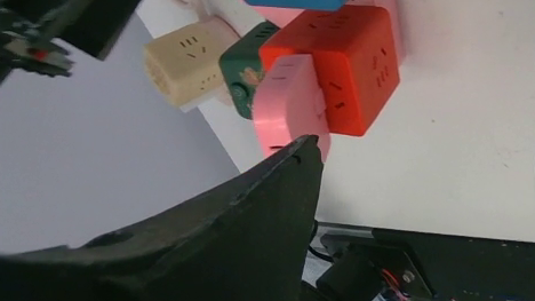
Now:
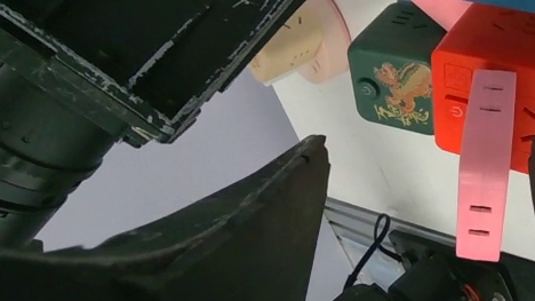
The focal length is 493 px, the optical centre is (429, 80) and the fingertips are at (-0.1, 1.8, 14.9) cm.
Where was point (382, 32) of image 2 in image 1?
[247, 44]
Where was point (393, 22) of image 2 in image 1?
[257, 36]
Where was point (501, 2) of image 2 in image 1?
[289, 4]
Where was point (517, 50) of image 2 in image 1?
[317, 40]
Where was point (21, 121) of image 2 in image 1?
out of view
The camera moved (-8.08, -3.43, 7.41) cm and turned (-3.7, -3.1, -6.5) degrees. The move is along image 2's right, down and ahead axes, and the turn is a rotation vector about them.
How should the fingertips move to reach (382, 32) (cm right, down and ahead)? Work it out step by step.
Same point in image 1: (247, 44)
Lens distortion: small
Corrected for the turn = (247, 44) rotated by (3.7, 3.1, 6.5) degrees = (282, -6)
Parallax in x = 282 - 382 = -100 px
Pixels from centre = 282 - 429 = -147 px
Depth = (focal length * move right - pixels from centre * move ahead) / parallax = (493 * (-8.08) - (-147) * 7.41) / (-100) = (-3983.44 - (-1089.27)) / (-100) = -2894.17 / (-100) = 28.9 cm
Right of the camera = (x - centre x) * depth / focal length = (382 - 429) * 28.9 / 493 = -2.8 cm
Down from the camera = (y - centre y) * depth / focal length = (32 - 80) * 28.9 / 493 = -2.8 cm
From the fingertips = (right, down, depth) - fingertips = (-2.8, -2.8, 28.9) - (-0.1, 1.8, 14.9) = (-2.7, -4.6, 14.0) cm
Would closing now pinch that exact spot? no
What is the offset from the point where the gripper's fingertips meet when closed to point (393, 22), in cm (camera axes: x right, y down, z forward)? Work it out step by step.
Same point in image 1: (257, 36)
Lens distortion: small
Corrected for the turn = (257, 36) rotated by (3.7, 3.1, 6.5) degrees = (293, -13)
Parallax in x = 293 - 393 = -100 px
Pixels from centre = 293 - 429 = -136 px
Depth = (focal length * move right - pixels from centre * move ahead) / parallax = (493 * (-8.08) - (-136) * 7.41) / (-100) = (-3983.44 - (-1007.76)) / (-100) = -2975.68 / (-100) = 29.8 cm
Right of the camera = (x - centre x) * depth / focal length = (393 - 429) * 29.8 / 493 = -2.2 cm
Down from the camera = (y - centre y) * depth / focal length = (22 - 80) * 29.8 / 493 = -3.5 cm
From the fingertips = (right, down, depth) - fingertips = (-2.2, -3.5, 29.8) - (-0.1, 1.8, 14.9) = (-2.1, -5.3, 14.9) cm
Would closing now pinch that exact spot? no
